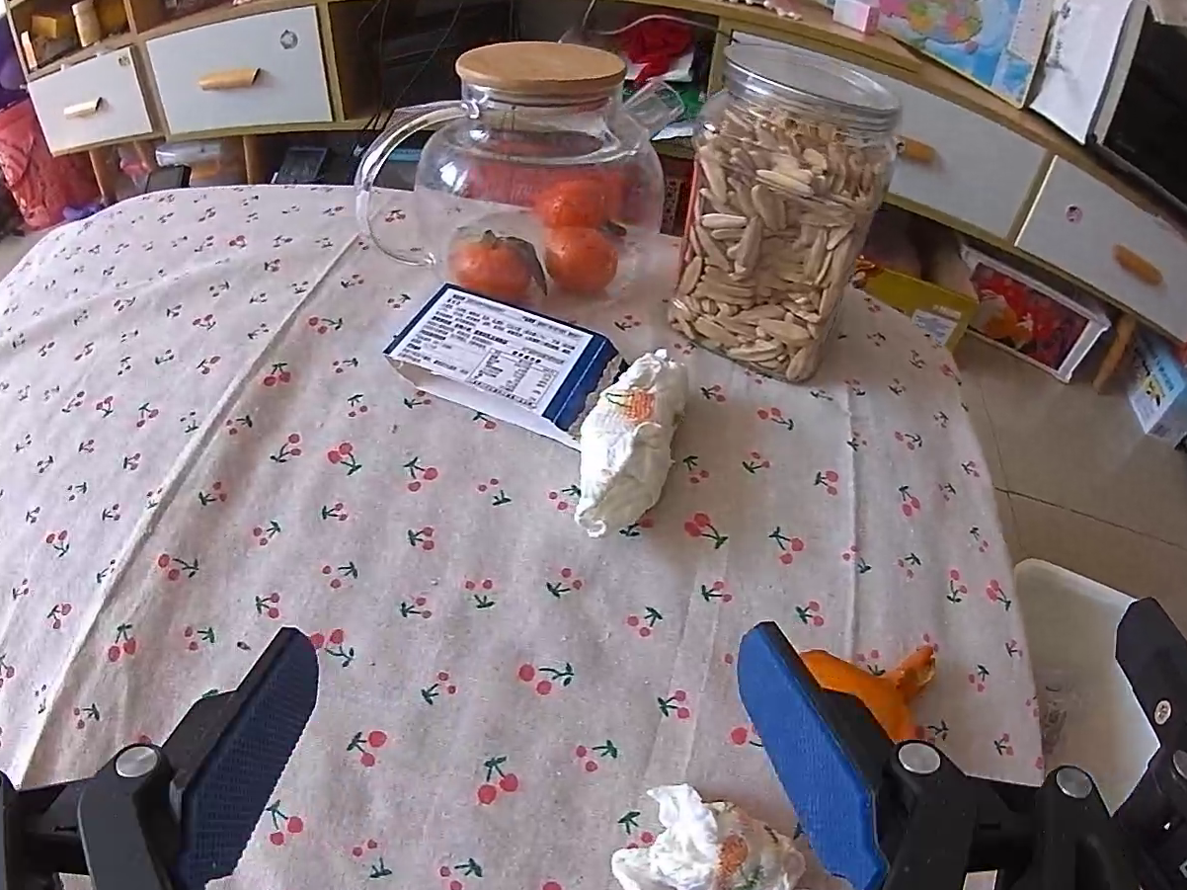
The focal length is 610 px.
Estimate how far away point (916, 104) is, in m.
0.548
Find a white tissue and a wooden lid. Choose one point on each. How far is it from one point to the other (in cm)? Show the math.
White tissue: pixel (625, 435), depth ≈ 23.5 cm
Wooden lid: pixel (520, 69), depth ≈ 23.9 cm
Offset across the image ≈ 17.9 cm
Depth offset = 23.9 − 23.5 = 0.4 cm
Total distance = √(offset across the image² + depth offset²) = √(17.9² + 0.4²) = 17.9 cm
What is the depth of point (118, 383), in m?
0.286
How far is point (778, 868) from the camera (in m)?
0.145
